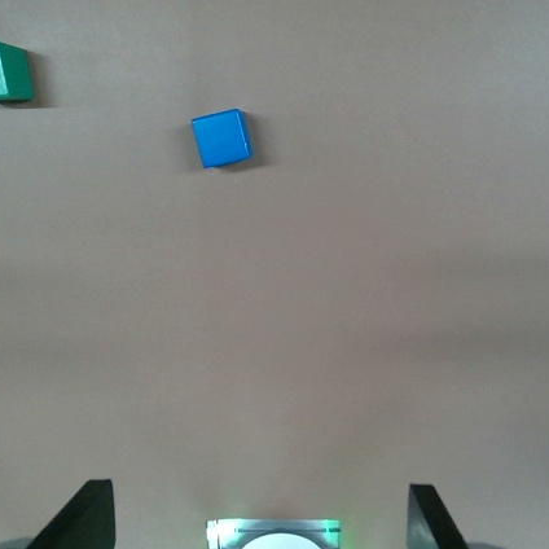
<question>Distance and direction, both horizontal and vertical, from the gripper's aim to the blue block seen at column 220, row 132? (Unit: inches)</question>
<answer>It needs 2.6 inches left and 7.9 inches up.</answer>
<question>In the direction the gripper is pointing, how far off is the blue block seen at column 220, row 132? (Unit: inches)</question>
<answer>14.7 inches in the pointing direction.</answer>
